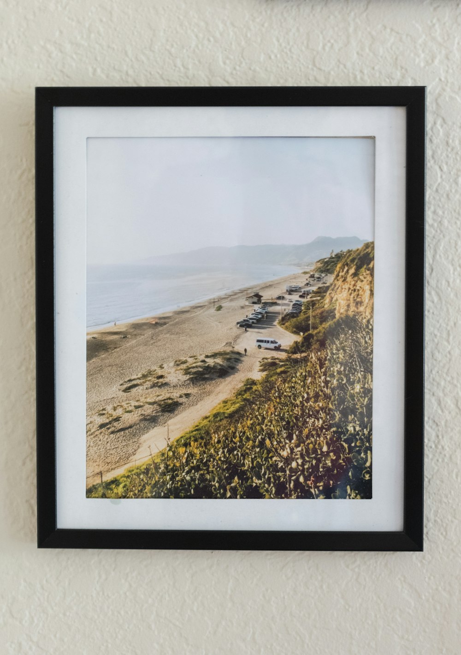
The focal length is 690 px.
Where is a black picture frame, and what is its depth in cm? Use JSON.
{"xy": [412, 322], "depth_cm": 47.5}
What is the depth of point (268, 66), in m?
0.48
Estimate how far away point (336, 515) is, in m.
0.48
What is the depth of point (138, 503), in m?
0.48
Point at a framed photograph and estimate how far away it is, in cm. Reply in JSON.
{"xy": [232, 316], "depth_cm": 47.9}
